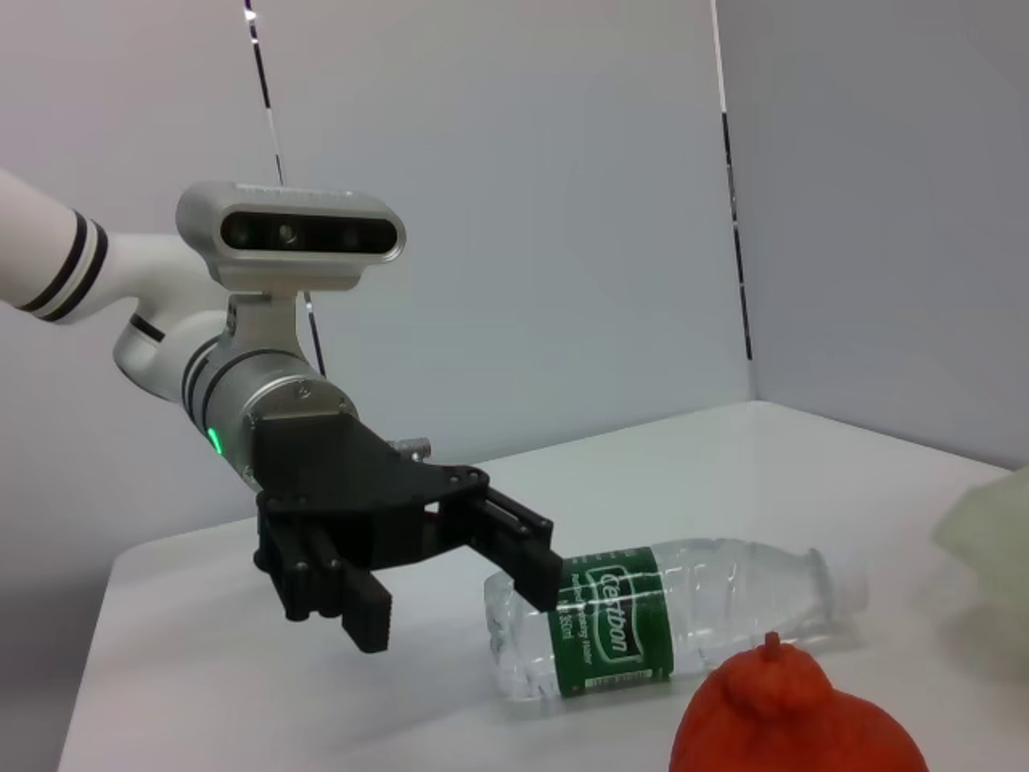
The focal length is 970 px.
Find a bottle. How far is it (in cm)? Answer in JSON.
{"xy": [660, 611], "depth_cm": 44.2}
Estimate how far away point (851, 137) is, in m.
0.74
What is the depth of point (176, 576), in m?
0.71
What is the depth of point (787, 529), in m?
0.62
